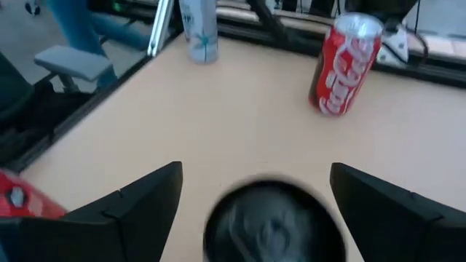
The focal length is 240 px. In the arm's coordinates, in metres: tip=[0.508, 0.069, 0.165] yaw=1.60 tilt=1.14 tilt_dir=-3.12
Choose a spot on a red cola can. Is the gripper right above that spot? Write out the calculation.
Red cola can: pixel (353, 37)
Where the gripper would land: below the image
Offset right in the image ≈ 0.122 m
Offset up in the image ≈ 0.195 m
Image right, in the arm's axes = (cos(yaw), sin(yaw)) = (cos(1.60), sin(1.60)) = (-0.029, 1.000)
Image up, in the arm's axes = (-sin(yaw), cos(yaw)) = (-1.000, -0.029)
Move = offset right × image right + offset up × image up = 0.122 × (-0.029, 1.000) + 0.195 × (-1.000, -0.029) = (-0.199, 0.116) m
New position = tip + move = (0.508, 0.069) + (-0.199, 0.116) = (0.309, 0.185) m
Length of the move = √((-0.199)² + 0.116²) = 0.230 m
Lined up (within 0.02 m)? 0.230 ≥ 0.02, so no
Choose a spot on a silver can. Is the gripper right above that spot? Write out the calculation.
Silver can: pixel (194, 31)
Where the gripper would land: below the image
Offset right in the image ≈ -0.077 m
Offset up in the image ≈ 0.325 m
Image right, in the arm's axes = (cos(yaw), sin(yaw)) = (cos(1.60), sin(1.60)) = (-0.029, 1.000)
Image up, in the arm's axes = (-sin(yaw), cos(yaw)) = (-1.000, -0.029)
Move = offset right × image right + offset up × image up = -0.077 × (-0.029, 1.000) + 0.325 × (-1.000, -0.029) = (-0.323, -0.086) m
New position = tip + move = (0.508, 0.069) + (-0.323, -0.086) = (0.185, -0.017) m
Length of the move = √((-0.323)² + (-0.086)²) = 0.334 m
Lined up (within 0.02 m)? 0.334 ≥ 0.02, so no
